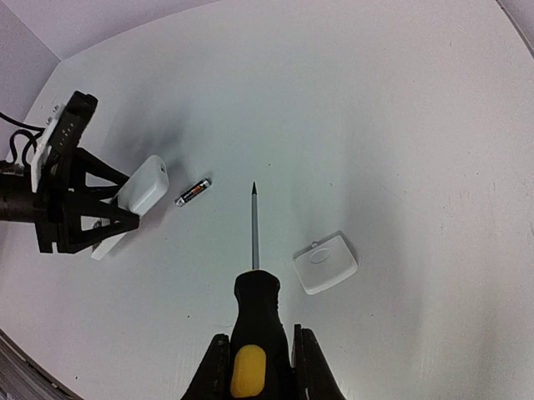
1. Find the distance between the small white square cover @ (x=325, y=263) and the camera.
233 mm
2. Not the length, the width: how wide is the small white square cover @ (x=325, y=263)?
49 mm
3. Need depth of the remote control @ (x=143, y=186) from the camera.
267 mm
4. How long would a straight line from the remote control @ (x=143, y=186) to the small white square cover @ (x=325, y=263) be?
186 mm
